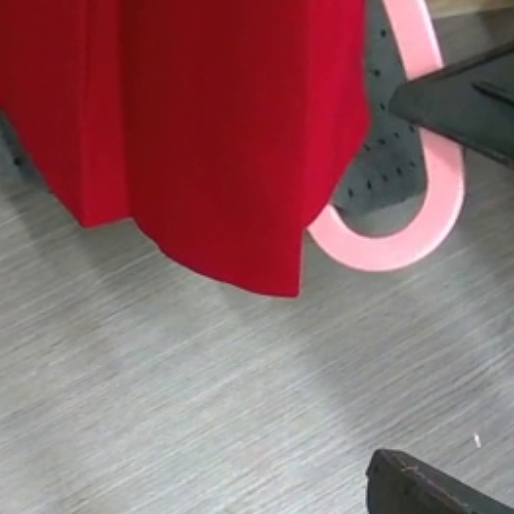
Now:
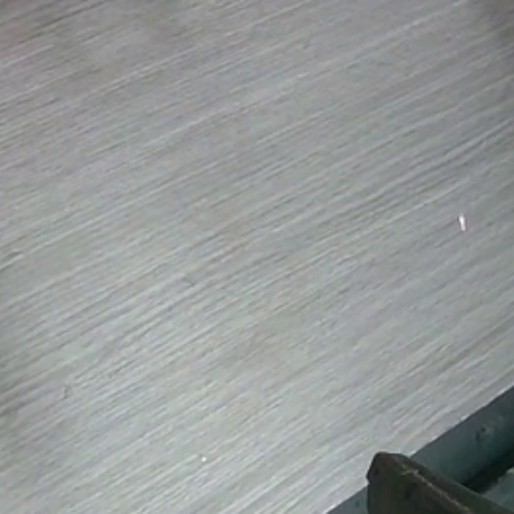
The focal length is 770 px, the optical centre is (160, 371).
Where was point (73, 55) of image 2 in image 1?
[126, 339]
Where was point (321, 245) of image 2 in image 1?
[345, 471]
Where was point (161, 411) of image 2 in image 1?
out of view
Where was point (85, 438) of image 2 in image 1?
out of view
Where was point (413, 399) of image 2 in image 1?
out of view
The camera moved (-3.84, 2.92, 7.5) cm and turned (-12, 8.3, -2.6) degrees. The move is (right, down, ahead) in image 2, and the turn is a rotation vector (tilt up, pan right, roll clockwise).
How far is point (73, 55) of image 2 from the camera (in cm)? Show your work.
In image 1: (126, 339)
Lens distortion: small
Corrected for the turn = (126, 339) rotated by (12, -8.3, 2.6) degrees = (15, 167)
Shift in y = 167 - 55 = 112 px
Pixels from centre = 167 - 371 = -204 px
Depth = (focal length * move down - pixels from centre * move ahead) / shift = (770 * 2.92 - (-204) * 7.5) / 112 = (2248.4 - (-1530)) / 112 = 3778.4 / 112 = 33.7 cm
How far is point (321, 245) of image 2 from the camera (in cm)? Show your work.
In image 1: (345, 471)
Lens distortion: small
Corrected for the turn = (345, 471) rotated by (12, -8.3, 2.6) degrees = (228, 314)
Shift in x = 228 - 321 = -93 px
Pixels from centre = 228 - 160 = 68 px
Depth = (focal length * move right - pixels from centre * move ahead) / shift = (770 * (-3.84) - 68 * 7.5) / (-93) = (-2956.8 - 510) / (-93) = -3466.8 / (-93) = 37.3 cm
